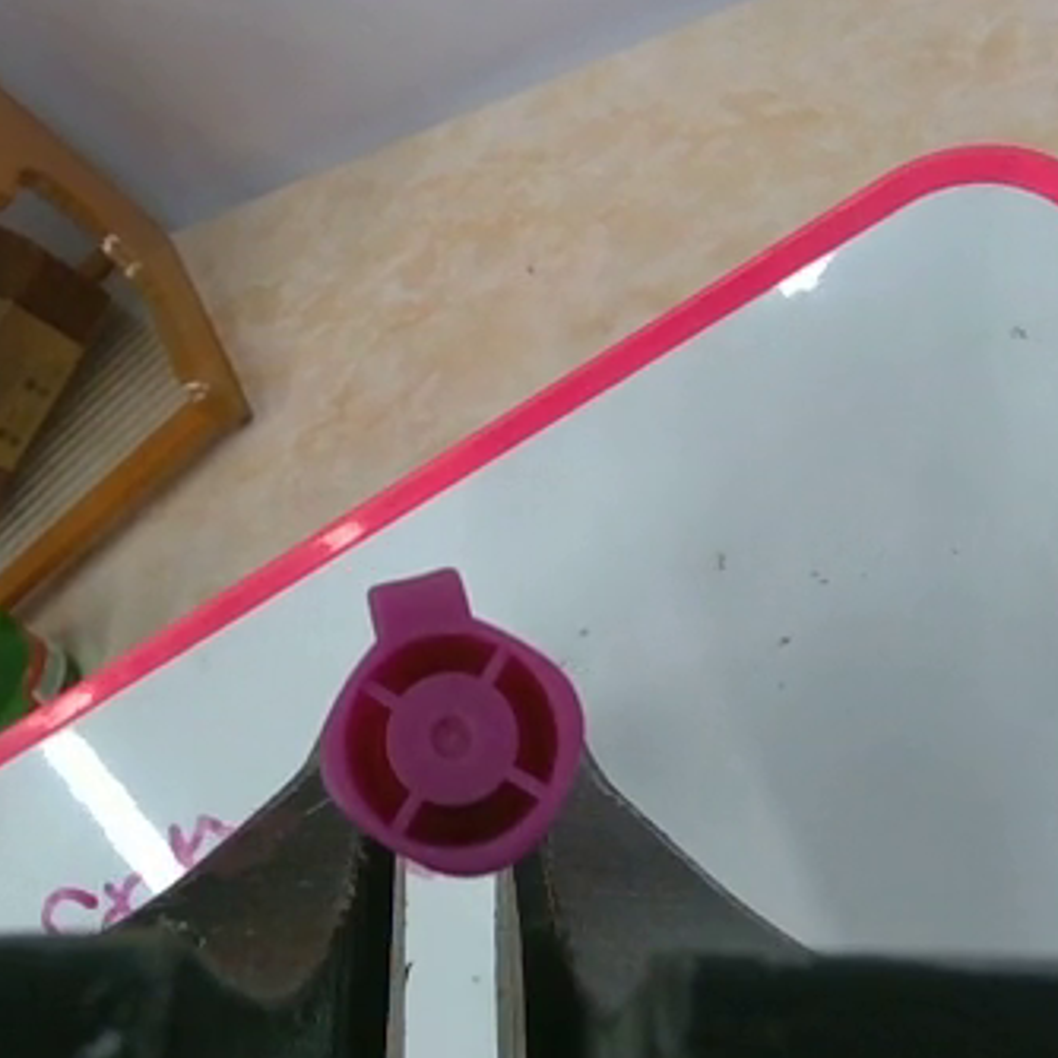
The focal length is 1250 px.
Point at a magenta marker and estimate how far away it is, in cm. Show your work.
Position in the image: (454, 742)
Edge pixels: (413, 863), (493, 625)
Size in pixels = √((493 - 413)² + (863 - 625)²) = 251 px
Actual size ≈ 1.7 cm
Depth = focal length · actual size / size in pixels = 1250 · 1.7 / 251 = 8.5 cm
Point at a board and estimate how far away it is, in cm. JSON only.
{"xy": [907, 546], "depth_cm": 20.2}
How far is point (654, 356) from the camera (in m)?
0.207
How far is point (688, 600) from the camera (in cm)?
21.2
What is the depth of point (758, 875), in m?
0.214
